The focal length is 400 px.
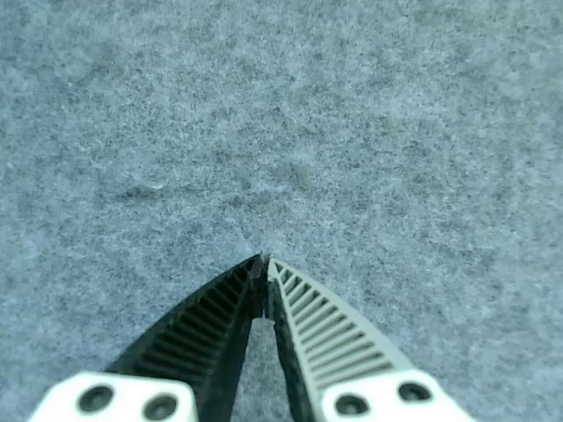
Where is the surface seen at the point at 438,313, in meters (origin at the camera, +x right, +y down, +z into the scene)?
(0.052, 0.033, 0.132)

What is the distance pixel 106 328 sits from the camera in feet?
0.434

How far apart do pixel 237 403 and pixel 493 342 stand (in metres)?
0.087

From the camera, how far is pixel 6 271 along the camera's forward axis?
0.133 m

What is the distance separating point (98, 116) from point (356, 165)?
0.089 meters

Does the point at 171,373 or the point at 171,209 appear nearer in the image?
the point at 171,373

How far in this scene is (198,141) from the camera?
13.5cm

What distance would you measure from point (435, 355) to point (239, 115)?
0.103m

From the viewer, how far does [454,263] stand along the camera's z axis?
133 mm

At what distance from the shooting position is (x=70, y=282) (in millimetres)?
133

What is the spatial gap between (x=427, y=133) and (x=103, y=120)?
110 mm

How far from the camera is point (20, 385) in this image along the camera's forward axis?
5.17 inches

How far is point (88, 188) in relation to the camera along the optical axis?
0.134 meters

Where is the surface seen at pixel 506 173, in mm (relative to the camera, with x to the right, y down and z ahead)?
(75, -13, 134)

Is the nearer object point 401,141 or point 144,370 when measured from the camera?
point 144,370

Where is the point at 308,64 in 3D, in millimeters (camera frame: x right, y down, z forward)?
(9, -50, 136)

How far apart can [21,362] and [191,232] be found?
0.232 feet

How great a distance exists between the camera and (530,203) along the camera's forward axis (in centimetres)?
13.3

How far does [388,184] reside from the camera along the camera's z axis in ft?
0.439

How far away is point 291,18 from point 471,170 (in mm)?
80
